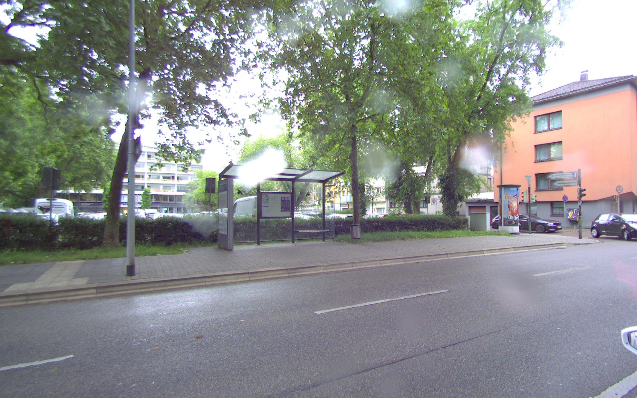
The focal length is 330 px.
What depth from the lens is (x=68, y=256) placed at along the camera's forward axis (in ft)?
29.2

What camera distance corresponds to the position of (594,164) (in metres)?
28.5

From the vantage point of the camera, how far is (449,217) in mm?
21429

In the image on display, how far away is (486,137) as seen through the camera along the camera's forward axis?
17552 mm

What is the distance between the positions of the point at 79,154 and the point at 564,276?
61945mm

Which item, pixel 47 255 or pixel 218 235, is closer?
pixel 47 255

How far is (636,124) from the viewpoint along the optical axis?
92.8ft

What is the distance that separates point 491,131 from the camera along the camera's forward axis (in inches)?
674

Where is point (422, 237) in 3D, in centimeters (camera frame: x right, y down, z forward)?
(462, 156, 1482)

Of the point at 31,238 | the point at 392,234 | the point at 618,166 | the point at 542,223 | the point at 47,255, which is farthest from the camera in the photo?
the point at 618,166

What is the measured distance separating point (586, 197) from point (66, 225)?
122 ft

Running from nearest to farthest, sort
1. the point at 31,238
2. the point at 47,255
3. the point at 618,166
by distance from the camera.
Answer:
the point at 47,255 < the point at 31,238 < the point at 618,166

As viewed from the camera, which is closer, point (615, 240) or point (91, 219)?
point (91, 219)

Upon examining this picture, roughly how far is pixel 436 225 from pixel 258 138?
90.0 ft

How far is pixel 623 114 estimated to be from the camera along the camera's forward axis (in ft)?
88.3

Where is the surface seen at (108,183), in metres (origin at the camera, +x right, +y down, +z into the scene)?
(-7.12, -0.56, 10.96)

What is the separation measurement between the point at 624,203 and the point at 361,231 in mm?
27104

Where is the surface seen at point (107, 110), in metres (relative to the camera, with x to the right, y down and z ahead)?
(-13.44, -5.53, 20.59)

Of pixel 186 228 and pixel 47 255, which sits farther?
pixel 186 228

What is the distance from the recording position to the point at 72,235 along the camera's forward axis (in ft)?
36.4

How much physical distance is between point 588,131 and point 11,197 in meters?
98.0

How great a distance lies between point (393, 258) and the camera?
1003 centimetres

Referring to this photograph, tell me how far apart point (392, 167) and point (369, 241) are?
52.5ft
